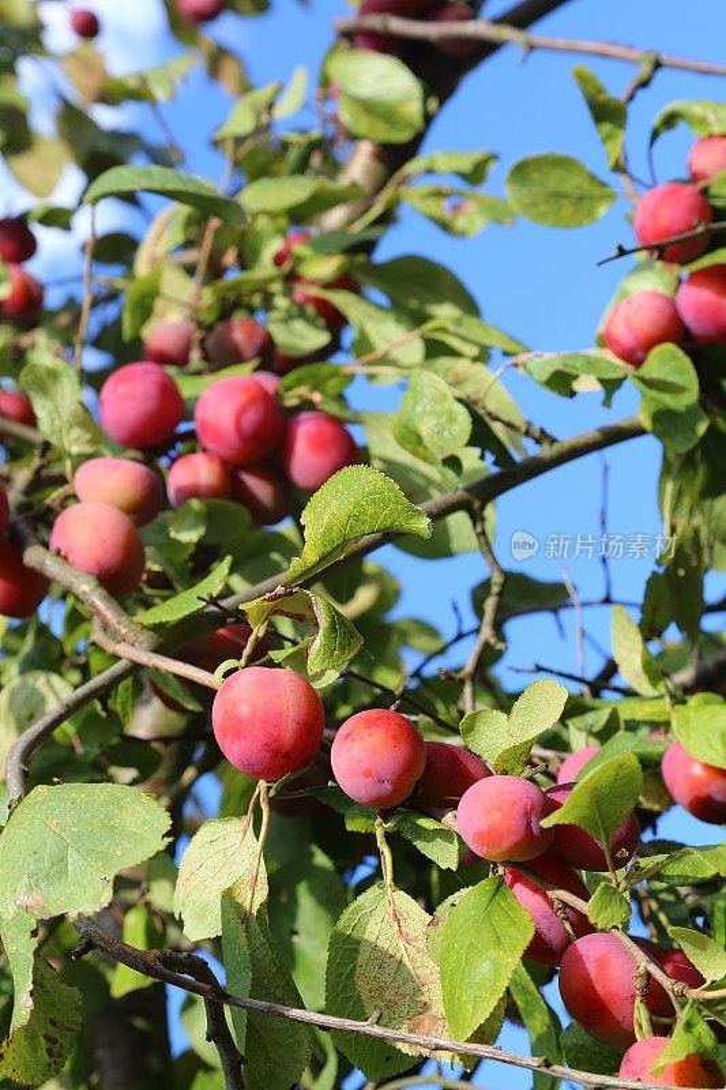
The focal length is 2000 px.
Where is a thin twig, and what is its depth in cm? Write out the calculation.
Pixel: (486, 612)
Endpoints: (473, 710), (484, 508)
Size in the image = sqrt((484 - 473)^2 + (710 - 508)^2) = 202 px
Actual size ≈ 7.7 cm
Depth = focal length * actual size / size in the image = 2000 * 7.7 / 202 = 76.2 cm
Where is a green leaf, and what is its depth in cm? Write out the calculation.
Pixel: (383, 978)
Endpoints: (380, 884), (386, 1078)
Size in the image = sqrt((386 - 380)^2 + (1078 - 884)^2) = 194 px
Actual size ≈ 5.3 cm
Depth = focal length * actual size / size in the image = 2000 * 5.3 / 194 = 54.6 cm
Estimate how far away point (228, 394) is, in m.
0.812
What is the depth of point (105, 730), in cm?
78.1
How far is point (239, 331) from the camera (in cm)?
93.4
